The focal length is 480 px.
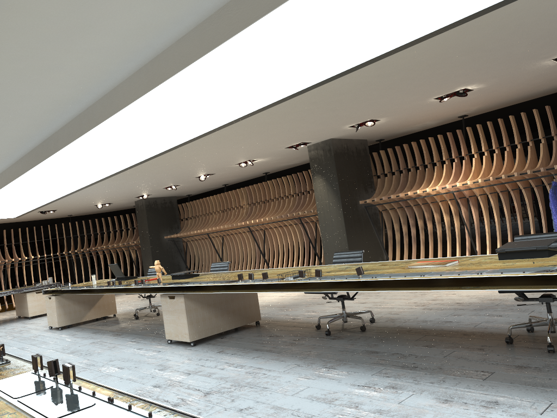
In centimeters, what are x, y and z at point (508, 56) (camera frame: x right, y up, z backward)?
(261, 163, -546)

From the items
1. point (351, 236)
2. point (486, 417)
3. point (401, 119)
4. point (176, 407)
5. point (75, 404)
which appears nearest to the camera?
point (75, 404)

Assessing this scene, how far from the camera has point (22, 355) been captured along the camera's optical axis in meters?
6.90

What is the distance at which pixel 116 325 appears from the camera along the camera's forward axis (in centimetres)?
845

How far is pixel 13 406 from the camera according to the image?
5.54ft

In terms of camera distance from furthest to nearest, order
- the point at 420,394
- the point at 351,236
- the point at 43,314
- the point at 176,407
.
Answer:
the point at 43,314 > the point at 351,236 > the point at 176,407 > the point at 420,394

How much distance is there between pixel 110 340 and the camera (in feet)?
23.0

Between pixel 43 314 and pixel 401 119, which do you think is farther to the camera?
pixel 43 314

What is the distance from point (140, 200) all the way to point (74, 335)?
23.3ft

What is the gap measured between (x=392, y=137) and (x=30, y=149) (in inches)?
267

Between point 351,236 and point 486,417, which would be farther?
point 351,236

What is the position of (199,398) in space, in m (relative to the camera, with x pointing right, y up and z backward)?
(-0.62, -1.56, -3.81)

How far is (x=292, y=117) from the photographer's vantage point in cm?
684

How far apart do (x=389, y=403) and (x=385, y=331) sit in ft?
6.60

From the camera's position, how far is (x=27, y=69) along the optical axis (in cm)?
382

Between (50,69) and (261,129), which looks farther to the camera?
(261,129)

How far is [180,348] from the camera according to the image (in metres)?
5.79

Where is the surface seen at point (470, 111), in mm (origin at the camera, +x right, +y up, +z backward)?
(3354, 1553, -8437)

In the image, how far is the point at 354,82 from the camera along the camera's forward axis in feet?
18.3

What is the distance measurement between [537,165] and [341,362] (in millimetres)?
5003

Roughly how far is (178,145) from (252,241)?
269 inches

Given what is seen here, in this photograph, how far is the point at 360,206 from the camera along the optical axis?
9.30 meters

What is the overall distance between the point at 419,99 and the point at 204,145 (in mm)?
3408
